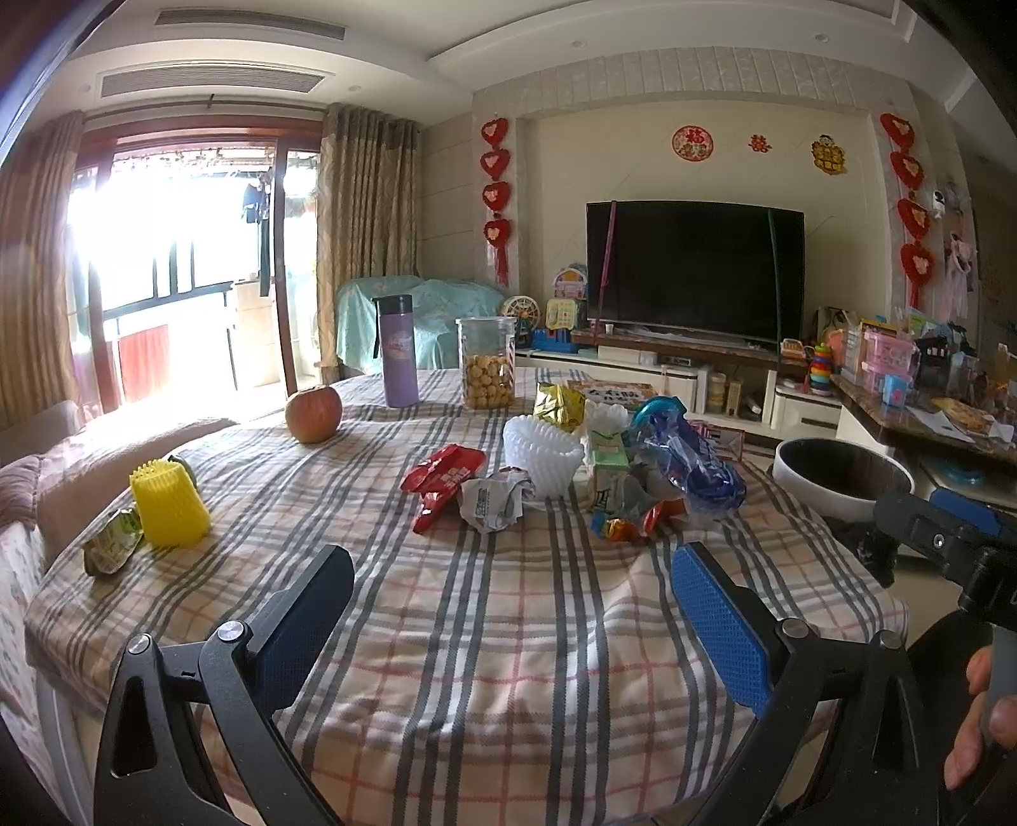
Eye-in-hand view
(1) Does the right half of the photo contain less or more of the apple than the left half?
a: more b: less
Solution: b
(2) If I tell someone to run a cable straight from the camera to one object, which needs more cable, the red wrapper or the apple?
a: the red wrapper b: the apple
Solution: b
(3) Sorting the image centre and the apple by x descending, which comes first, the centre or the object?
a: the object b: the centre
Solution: b
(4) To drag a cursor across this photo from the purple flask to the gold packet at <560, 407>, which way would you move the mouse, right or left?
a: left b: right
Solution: b
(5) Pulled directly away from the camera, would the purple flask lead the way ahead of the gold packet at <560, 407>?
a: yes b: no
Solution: a
